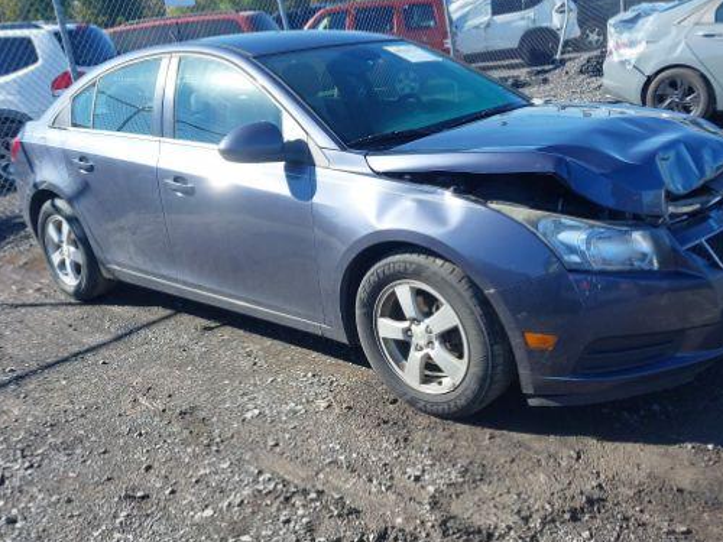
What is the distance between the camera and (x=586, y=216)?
3426 mm

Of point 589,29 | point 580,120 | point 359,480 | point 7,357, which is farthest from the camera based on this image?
point 589,29

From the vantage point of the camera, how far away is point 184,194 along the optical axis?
456 cm

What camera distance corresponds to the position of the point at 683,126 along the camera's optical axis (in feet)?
13.4

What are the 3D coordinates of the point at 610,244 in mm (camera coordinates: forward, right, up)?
(3324, 959, 100)

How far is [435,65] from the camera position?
4904 mm

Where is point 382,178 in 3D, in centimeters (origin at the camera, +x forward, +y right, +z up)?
(377, 9, 40)

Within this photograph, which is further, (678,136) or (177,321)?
(177,321)

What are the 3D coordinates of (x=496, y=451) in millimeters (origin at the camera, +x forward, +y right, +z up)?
(3523, 548, -732)

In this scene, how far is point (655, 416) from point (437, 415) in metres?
0.91

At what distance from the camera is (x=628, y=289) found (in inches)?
129

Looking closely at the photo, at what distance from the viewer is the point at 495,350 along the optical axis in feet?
11.4

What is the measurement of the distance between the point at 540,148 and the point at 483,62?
16930mm

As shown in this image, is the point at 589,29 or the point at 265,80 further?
the point at 589,29

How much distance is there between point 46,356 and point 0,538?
1.89 metres

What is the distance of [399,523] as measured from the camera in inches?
123

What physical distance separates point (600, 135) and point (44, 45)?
7.87m

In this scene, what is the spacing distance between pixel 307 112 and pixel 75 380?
194cm

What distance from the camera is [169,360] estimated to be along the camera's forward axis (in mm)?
4774

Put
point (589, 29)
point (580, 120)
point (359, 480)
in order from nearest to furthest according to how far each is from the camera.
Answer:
1. point (359, 480)
2. point (580, 120)
3. point (589, 29)

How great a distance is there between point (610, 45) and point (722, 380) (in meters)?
6.63

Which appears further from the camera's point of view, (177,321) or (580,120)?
(177,321)

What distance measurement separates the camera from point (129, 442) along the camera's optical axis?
3924 millimetres
